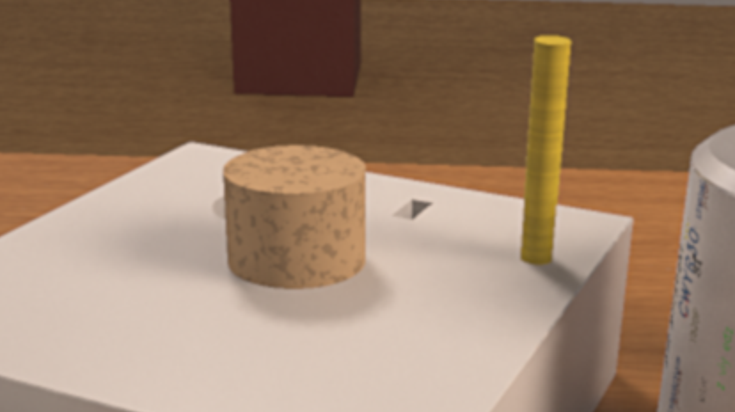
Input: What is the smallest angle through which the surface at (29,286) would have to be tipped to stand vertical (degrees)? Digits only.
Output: 90
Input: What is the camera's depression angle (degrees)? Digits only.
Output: 21
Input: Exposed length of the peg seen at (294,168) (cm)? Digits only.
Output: 3.0
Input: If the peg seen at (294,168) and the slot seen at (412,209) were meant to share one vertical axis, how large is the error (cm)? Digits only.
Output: 5.9
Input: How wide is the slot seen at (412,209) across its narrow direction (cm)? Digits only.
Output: 0.8
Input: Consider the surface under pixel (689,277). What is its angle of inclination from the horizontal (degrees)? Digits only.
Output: 90
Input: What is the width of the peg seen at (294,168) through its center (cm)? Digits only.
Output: 4.3
